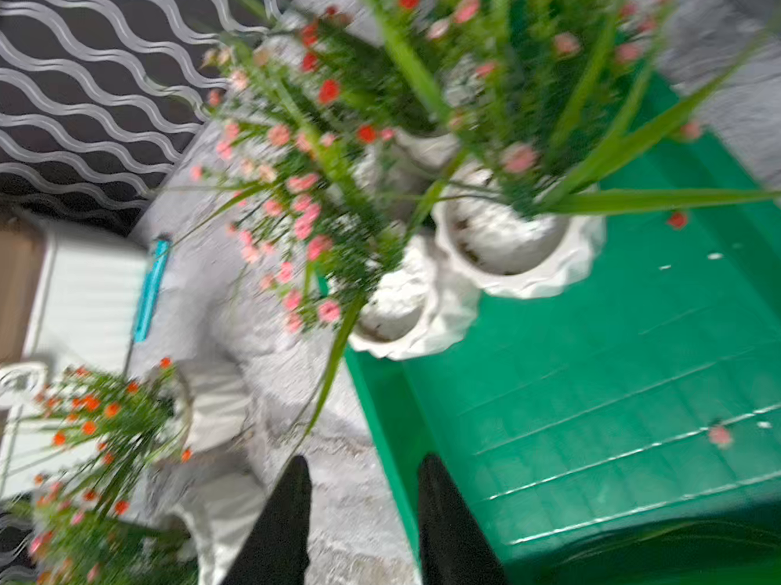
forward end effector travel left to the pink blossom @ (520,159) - 0.10 metres.
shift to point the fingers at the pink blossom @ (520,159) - 0.06 metres right, 0.05 metres up.
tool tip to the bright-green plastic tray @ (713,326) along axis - 0.12 metres.
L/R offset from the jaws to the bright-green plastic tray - 0.20 metres right.
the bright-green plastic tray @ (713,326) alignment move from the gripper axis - 0.20 metres right, 0.04 metres down.
